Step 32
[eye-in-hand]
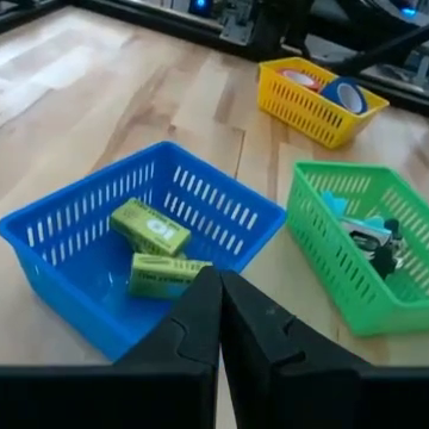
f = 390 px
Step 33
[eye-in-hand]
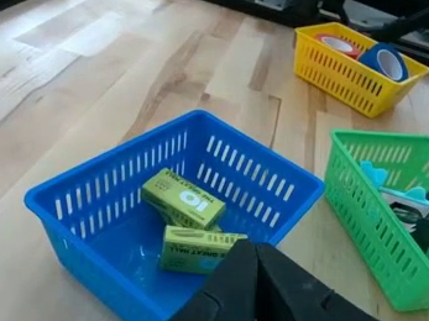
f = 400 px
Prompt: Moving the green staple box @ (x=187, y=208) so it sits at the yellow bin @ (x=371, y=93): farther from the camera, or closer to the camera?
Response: Farther.

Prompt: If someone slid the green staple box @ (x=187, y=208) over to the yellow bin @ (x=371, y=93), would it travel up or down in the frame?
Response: Up.

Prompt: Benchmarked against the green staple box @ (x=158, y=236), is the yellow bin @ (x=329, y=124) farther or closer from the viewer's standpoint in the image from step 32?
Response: Farther.

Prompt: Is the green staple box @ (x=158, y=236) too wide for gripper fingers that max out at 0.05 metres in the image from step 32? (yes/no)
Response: No.

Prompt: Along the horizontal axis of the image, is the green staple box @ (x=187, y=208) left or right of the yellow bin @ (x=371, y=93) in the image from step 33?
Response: Left.

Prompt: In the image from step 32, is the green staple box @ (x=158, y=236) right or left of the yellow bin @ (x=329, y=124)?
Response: Left.

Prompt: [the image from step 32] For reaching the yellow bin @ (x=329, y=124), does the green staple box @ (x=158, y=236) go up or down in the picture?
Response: Up.

